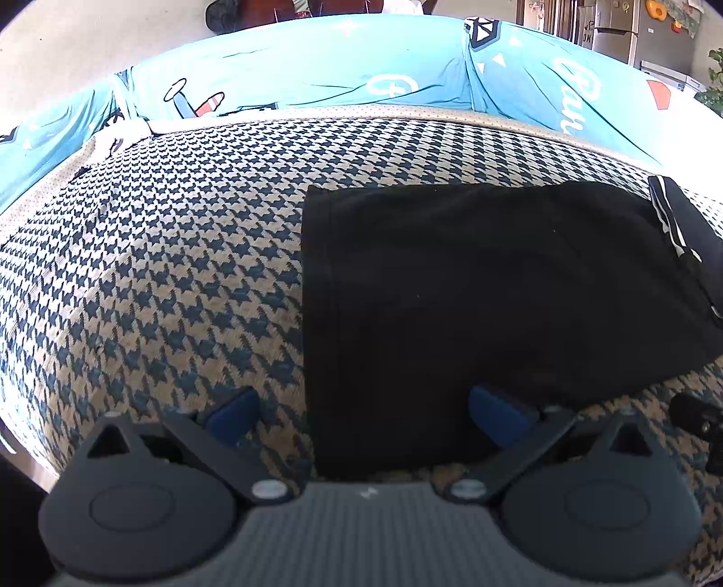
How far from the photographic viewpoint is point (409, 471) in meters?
0.124

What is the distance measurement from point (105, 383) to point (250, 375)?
0.320 feet

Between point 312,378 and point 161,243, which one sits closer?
point 312,378

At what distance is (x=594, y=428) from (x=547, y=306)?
10.9 cm

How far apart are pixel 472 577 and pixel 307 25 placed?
0.614 metres

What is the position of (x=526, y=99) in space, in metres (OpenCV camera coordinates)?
(0.232, -0.311, 0.381)

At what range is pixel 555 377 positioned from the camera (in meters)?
0.142

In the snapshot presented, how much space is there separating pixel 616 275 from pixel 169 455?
0.844ft

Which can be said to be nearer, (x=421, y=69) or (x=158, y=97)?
(x=421, y=69)

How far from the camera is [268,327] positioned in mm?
177

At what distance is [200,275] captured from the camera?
0.210 meters

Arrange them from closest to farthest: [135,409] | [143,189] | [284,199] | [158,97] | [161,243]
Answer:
[135,409], [161,243], [284,199], [143,189], [158,97]

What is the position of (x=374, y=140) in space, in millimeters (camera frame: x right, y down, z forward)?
(7, -196, 351)

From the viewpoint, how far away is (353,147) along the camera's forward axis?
0.341 m

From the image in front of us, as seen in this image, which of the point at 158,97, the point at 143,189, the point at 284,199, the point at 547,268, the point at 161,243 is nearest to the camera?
the point at 547,268

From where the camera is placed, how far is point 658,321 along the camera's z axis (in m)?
0.159

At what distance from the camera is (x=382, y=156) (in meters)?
0.322

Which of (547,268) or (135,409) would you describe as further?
(547,268)

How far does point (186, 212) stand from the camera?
27.2 centimetres

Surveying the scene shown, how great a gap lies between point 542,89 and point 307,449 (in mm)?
532

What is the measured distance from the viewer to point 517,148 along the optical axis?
0.343 meters

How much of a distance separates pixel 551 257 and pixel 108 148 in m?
0.710

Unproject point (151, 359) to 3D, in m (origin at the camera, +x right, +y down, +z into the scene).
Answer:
(-0.124, 0.027, 0.162)
